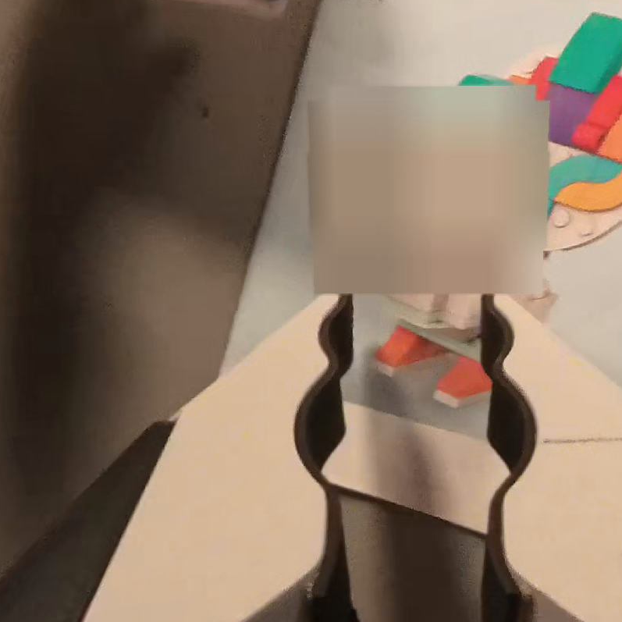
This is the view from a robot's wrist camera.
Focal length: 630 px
Measured in 3D, the distance from the surface at column 382, row 588 to the surface at column 444, row 547 is 1.9 centimeters.
Measured in 3D, the distance from the surface at column 521, row 8 to the surface at column 293, row 598 is 15.9 centimeters.
Measured in 3D, the distance from the surface at column 163, row 569 to the surface at column 168, row 270 is 13.4 centimeters.
Relative to the camera, the surface at column 168, row 270 is deeper than the surface at column 163, row 569 by 12.6 centimeters.
The surface at column 521, row 8 has a depth from the camera of 16.5 centimeters.
Of the pair the surface at column 293, row 598 and the surface at column 382, row 588, the one farther out is the surface at column 382, row 588.
The distance from the camera to the surface at column 444, row 547 comes out to 14.7 centimeters.
